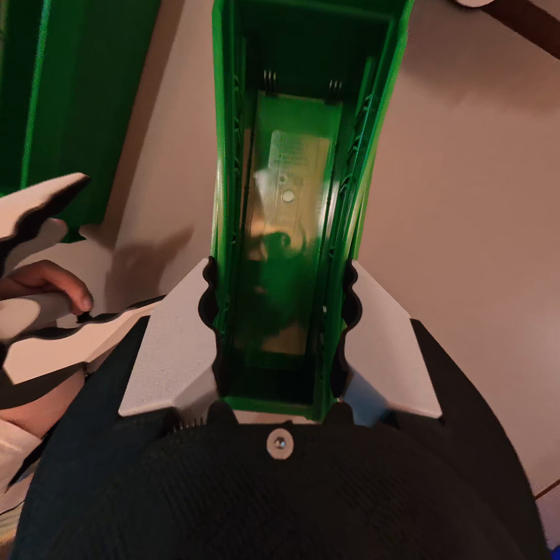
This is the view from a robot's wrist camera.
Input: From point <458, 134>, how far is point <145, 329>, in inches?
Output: Around 12.5 in.
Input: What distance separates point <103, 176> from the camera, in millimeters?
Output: Around 259 mm.
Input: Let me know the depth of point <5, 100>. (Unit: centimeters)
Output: Around 21.9 cm.
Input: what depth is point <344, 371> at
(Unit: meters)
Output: Around 0.071 m.
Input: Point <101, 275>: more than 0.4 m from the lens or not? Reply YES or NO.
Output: NO.
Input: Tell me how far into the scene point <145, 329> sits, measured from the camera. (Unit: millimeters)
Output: Around 82 mm.
